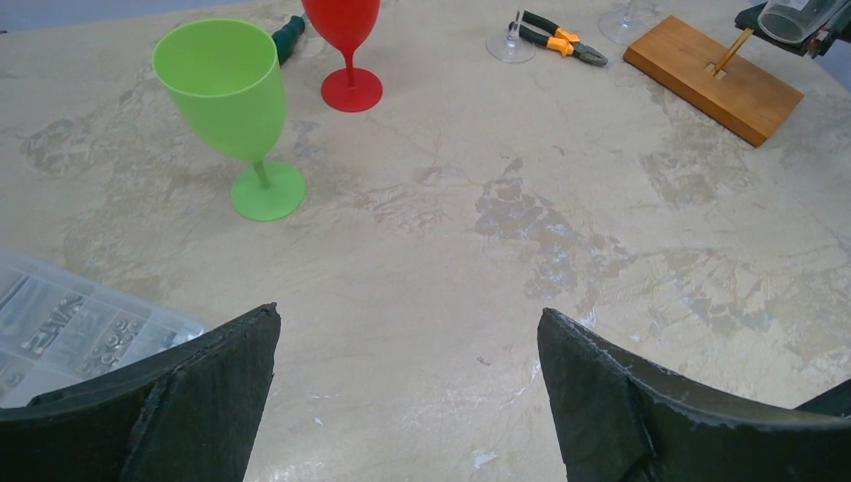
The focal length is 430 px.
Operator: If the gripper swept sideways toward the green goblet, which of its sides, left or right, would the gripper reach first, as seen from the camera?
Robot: right
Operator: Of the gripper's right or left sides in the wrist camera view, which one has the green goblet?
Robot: left
